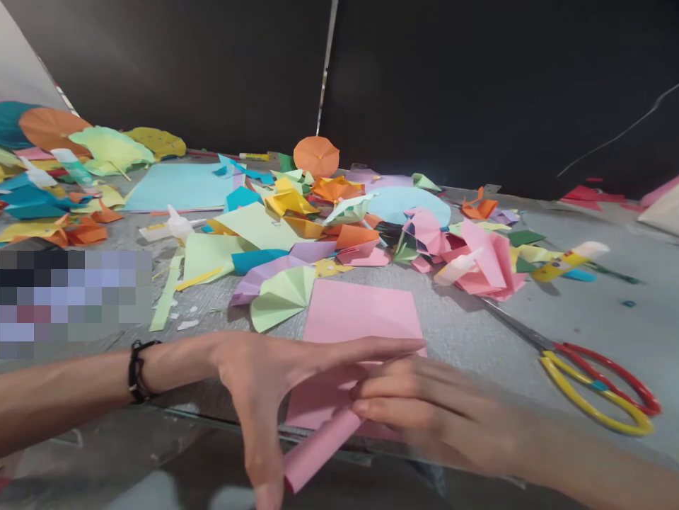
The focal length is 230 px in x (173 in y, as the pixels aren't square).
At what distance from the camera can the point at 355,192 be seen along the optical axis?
0.488 m

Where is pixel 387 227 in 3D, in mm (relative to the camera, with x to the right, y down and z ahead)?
(100, -79, 499)

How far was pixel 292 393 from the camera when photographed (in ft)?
0.723

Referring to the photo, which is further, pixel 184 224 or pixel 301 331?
pixel 184 224

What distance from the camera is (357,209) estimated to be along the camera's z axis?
1.307 ft

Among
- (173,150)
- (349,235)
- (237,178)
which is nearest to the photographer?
(349,235)

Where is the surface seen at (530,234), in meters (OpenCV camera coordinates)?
(0.430, -0.062, 0.574)

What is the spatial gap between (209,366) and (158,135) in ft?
2.840

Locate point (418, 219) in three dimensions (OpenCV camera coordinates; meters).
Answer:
(0.139, -0.085, 0.426)

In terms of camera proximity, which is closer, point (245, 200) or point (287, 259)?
point (287, 259)

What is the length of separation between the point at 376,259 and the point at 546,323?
0.883ft

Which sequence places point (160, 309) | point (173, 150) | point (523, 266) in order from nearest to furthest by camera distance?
1. point (160, 309)
2. point (523, 266)
3. point (173, 150)

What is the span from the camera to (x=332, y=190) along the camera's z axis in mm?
469

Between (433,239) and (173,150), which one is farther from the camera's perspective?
(173,150)

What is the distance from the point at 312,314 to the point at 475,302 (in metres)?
0.256

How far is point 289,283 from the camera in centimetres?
29.7

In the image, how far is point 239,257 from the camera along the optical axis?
12.74 inches

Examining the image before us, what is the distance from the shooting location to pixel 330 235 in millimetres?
442

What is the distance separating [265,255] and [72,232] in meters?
0.332

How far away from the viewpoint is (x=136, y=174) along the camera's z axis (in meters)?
0.529

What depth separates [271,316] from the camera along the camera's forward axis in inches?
10.74

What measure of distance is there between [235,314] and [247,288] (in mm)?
44

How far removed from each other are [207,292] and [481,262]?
38.5cm
